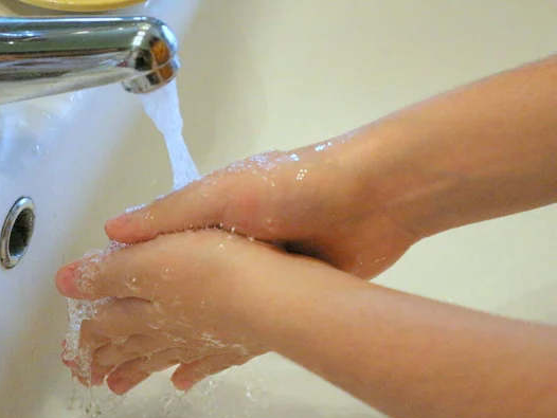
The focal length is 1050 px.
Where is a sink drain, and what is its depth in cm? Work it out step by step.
Location: (16, 233)
Endpoints: (6, 268), (27, 197)
Size in pixels = sqrt((27 - 6)**2 + (268 - 197)**2) = 74 px
Physical size ~ 3.0 cm
Depth = focal length * physical size / size in pixels = 1050 * 3.0 / 74 = 42.6 cm
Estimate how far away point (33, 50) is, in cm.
36.8
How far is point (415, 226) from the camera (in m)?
0.469
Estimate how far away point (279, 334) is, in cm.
39.1
